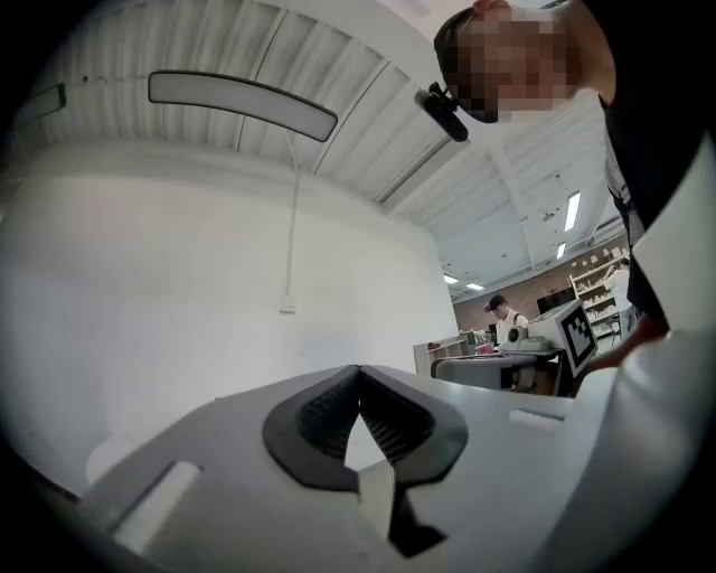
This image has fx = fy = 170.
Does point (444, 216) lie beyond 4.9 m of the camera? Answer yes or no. no
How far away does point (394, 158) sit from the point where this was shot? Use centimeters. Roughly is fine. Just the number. 143
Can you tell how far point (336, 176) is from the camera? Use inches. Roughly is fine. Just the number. 62
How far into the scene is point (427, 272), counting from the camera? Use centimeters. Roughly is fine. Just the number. 194
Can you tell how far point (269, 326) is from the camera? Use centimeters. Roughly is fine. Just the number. 83
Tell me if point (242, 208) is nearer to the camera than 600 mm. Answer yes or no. no
